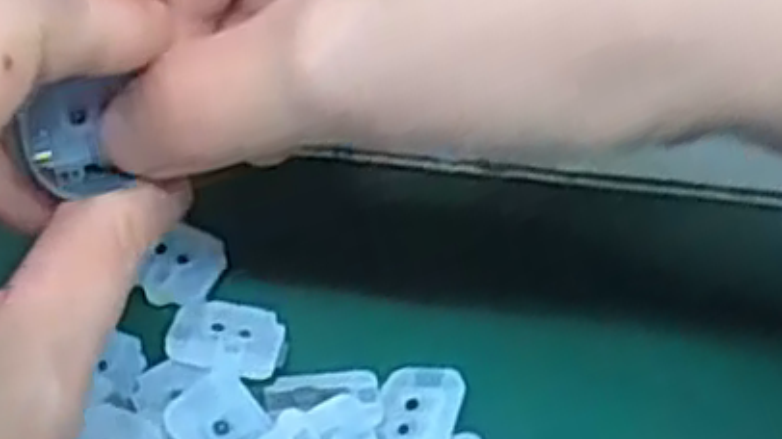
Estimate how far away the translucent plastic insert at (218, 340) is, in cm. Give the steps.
Endpoints: (171, 323), (284, 350)
Actual span ≈ 2.2 cm
Apparent span = √((284 - 171)² + (350 - 323)²) = 116 px
Focal length ≈ 1280 px
Depth = focal length · actual span / apparent span = 1280 · 2.2 / 116 = 24.3 cm
